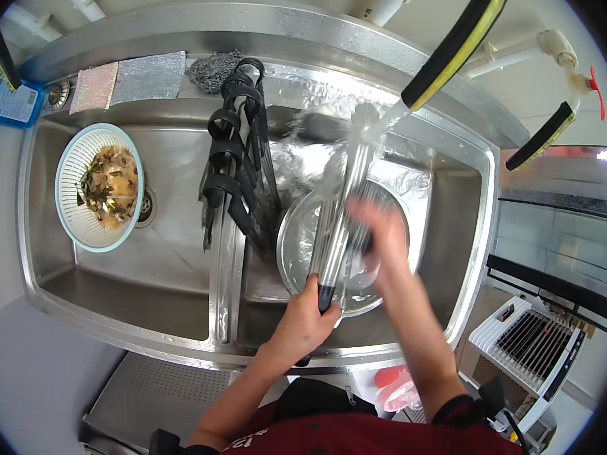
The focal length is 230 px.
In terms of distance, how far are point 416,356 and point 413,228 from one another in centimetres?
44.0

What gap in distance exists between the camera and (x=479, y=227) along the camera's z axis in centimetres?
43.7

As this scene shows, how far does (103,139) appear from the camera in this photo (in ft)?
1.240

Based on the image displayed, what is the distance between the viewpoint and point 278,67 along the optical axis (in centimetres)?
30.6

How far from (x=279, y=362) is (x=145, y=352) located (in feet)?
1.000

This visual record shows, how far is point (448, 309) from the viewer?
0.486 m

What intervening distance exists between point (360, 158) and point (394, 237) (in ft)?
0.314

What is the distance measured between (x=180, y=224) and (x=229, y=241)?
0.265m

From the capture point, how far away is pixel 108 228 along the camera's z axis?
0.446 meters

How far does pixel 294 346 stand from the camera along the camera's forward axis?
0.243 m

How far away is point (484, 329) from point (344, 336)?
1168 millimetres

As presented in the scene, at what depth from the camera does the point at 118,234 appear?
44.0cm

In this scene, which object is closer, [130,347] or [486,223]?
[130,347]

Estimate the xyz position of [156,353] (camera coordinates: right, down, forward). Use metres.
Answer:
(-0.274, 0.242, 0.328)

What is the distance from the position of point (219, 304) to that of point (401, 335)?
277mm

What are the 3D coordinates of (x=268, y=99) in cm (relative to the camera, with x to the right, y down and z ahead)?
(-5.0, -19.4, 31.1)

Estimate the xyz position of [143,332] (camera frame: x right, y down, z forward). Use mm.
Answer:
(-296, 200, 328)

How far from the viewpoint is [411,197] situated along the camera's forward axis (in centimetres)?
60.4

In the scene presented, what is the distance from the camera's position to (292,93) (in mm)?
318
